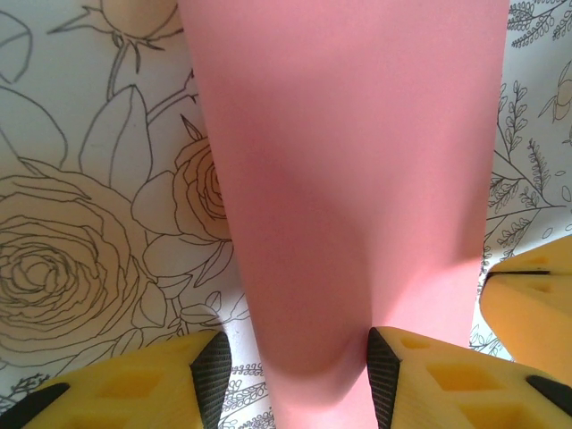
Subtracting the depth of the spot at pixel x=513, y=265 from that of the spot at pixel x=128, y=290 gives -2.9 centimeters.
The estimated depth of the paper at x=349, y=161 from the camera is 8.5 centimeters.
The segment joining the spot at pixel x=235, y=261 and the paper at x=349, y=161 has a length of 3.7 centimeters.
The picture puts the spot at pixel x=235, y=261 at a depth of 8.6 centimeters.
